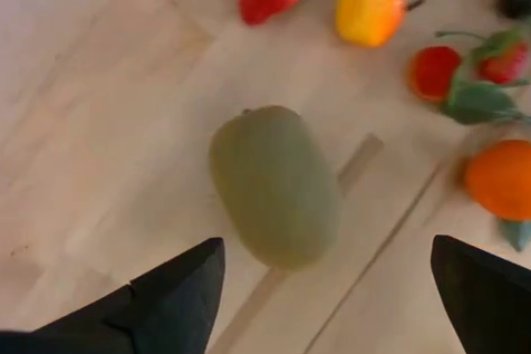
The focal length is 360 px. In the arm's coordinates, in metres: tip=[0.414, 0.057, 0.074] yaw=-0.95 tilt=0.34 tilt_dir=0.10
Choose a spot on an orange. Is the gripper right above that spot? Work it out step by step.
Orange: at (515, 180)
Going straight down, the gripper lands at: (295, 221)
Offset right in the image ~ 0.100 m
Offset up in the image ~ 0.022 m
Image right, in the arm's axes = (cos(yaw), sin(yaw)) = (cos(-0.95), sin(-0.95)) = (0.582, -0.813)
Image up, in the arm's axes = (-sin(yaw), cos(yaw)) = (0.813, 0.582)
Move = offset right * image right + offset up * image up = 0.100 * (0.582, -0.813) + 0.022 * (0.813, 0.582) = (0.076, -0.068) m
Goal = tip + move = (0.414, 0.057) + (0.076, -0.068) = (0.490, -0.011) m
Length of the move = sqrt(0.076**2 + (-0.068)**2) = 0.102 m
Lined up (within 0.02 m)? 0.102 >= 0.02, so no
